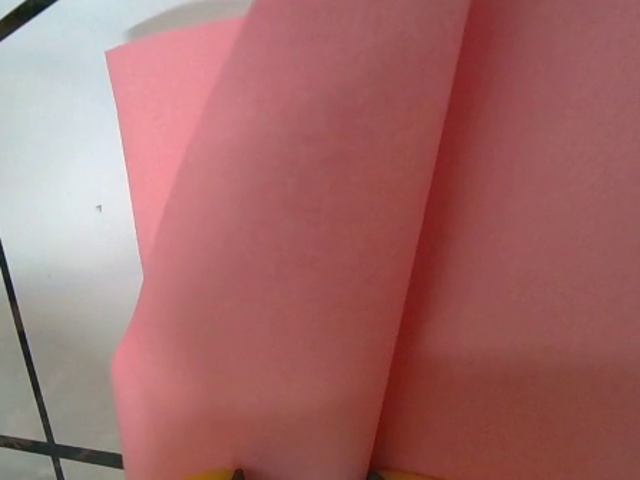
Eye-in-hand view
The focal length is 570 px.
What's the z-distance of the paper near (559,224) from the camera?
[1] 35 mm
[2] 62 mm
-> [2] 62 mm
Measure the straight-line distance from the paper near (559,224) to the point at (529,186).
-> 5 mm
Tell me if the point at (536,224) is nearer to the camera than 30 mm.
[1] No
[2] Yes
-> [1] No
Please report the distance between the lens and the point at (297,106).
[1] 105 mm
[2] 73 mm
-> [2] 73 mm
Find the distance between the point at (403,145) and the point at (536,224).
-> 17 mm
